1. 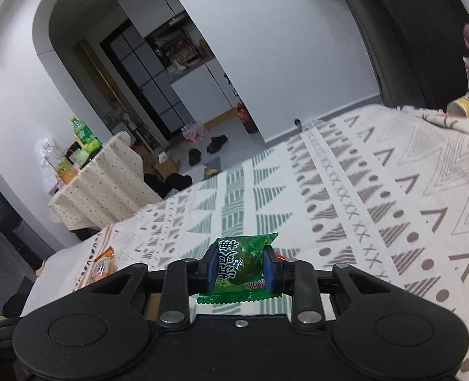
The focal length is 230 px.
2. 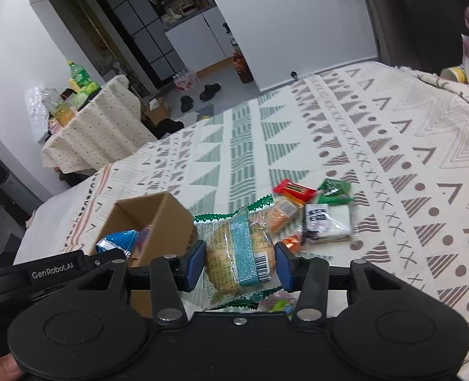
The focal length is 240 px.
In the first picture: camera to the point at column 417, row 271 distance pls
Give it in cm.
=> 20.1 cm
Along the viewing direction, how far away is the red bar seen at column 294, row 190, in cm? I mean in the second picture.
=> 36.5 cm
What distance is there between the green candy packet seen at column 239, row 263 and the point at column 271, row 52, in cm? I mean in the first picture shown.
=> 143.7 cm
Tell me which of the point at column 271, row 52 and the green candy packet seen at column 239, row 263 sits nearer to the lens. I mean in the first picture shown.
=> the green candy packet seen at column 239, row 263
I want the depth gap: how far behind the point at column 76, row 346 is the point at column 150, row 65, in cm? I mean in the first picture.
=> 277.0 cm
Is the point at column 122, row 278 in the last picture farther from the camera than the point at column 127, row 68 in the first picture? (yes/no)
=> no
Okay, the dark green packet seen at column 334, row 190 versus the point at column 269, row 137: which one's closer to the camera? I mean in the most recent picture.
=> the dark green packet seen at column 334, row 190
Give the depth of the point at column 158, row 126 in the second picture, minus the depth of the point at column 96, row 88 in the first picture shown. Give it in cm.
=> -102.3 cm
